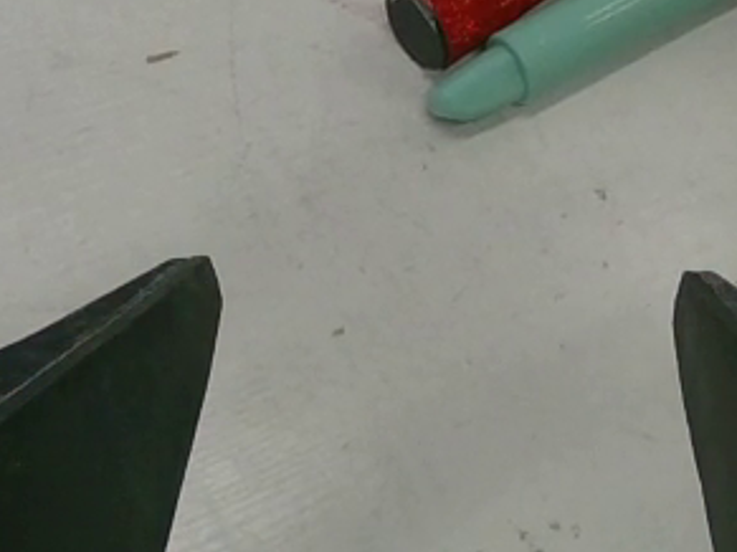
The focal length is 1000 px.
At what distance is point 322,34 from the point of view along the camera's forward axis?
412 millimetres

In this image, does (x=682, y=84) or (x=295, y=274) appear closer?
(x=295, y=274)

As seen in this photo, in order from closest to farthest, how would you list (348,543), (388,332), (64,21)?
(348,543) → (388,332) → (64,21)

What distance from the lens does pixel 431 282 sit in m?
0.38

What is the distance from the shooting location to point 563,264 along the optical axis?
0.39m

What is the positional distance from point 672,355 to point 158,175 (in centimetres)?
20.7

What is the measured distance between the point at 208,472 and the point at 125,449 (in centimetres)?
23.0

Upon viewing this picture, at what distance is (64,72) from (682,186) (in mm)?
253

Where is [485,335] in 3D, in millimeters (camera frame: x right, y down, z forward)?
(44, 22, 374)

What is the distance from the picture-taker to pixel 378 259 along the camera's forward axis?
379 mm

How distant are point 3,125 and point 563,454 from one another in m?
0.24

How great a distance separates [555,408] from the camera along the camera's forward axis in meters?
0.37

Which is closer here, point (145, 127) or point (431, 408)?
point (431, 408)

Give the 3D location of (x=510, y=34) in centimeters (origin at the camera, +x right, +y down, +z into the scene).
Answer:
(5.7, -9.7, 39.0)

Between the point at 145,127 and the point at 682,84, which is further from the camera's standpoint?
the point at 682,84

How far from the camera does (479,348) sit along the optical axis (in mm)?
372

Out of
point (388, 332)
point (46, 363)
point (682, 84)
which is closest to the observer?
point (46, 363)

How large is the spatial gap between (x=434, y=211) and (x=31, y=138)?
153 millimetres

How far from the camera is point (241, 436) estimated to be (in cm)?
35.1

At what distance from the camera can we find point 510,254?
0.39m

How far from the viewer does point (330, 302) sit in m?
0.37

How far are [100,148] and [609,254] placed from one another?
200 mm

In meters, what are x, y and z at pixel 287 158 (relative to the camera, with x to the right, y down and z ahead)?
(-0.031, -0.046, 0.390)
